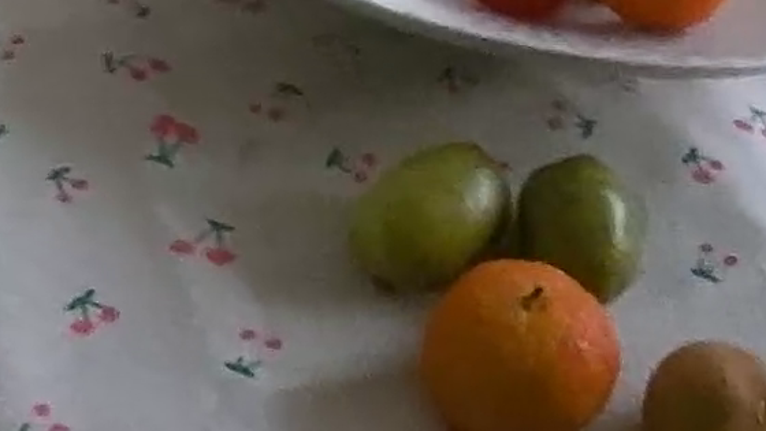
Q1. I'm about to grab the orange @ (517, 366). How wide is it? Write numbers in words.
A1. four centimetres

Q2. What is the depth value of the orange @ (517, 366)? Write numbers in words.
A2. eighteen centimetres

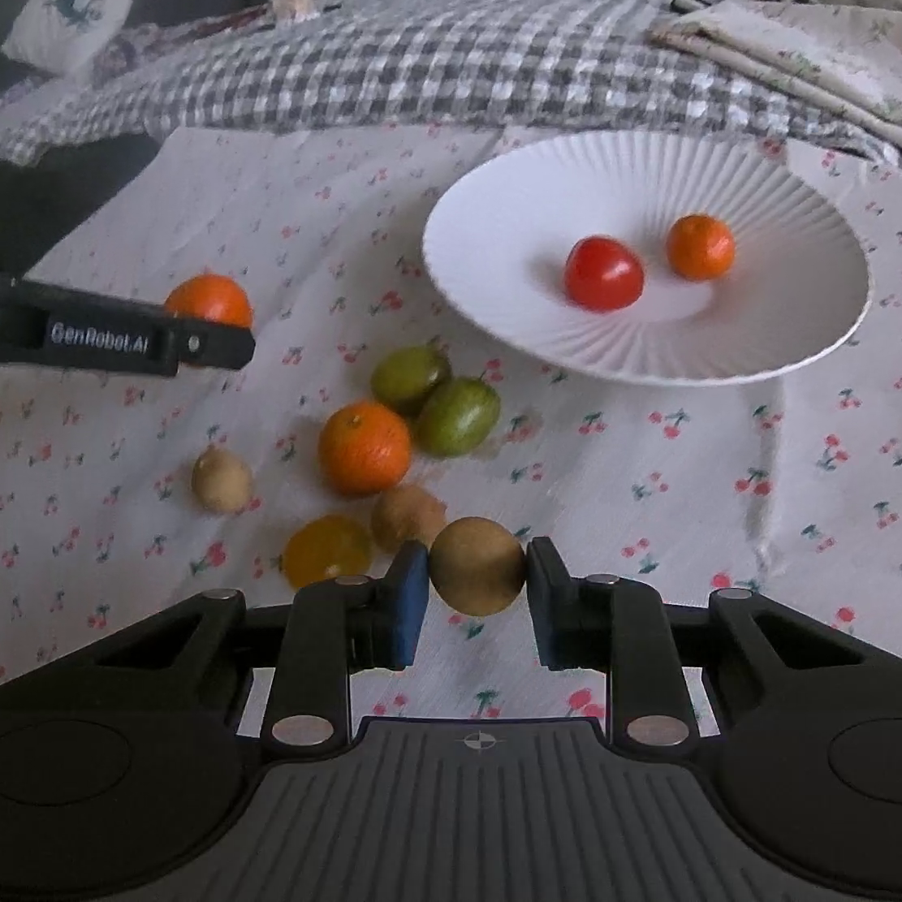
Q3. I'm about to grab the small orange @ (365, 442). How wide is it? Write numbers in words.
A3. four centimetres

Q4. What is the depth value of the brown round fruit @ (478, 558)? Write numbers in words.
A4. thirteen centimetres

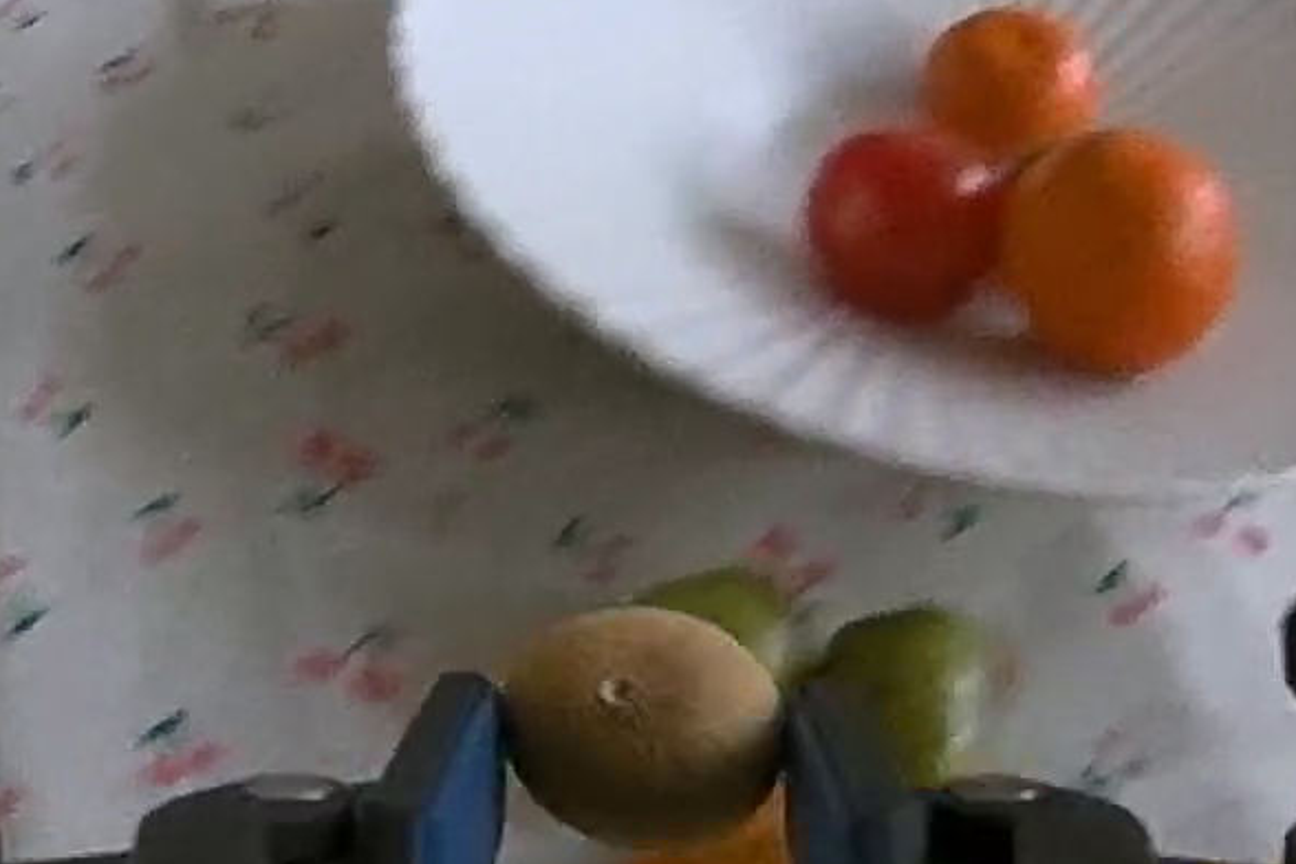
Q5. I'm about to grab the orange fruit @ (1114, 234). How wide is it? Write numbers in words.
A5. four centimetres

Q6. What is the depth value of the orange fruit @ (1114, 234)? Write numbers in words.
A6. twenty-seven centimetres

